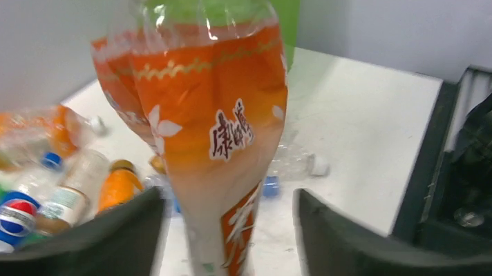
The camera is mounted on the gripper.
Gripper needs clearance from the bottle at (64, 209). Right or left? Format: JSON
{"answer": "right"}

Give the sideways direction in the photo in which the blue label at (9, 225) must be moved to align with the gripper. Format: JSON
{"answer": "right"}

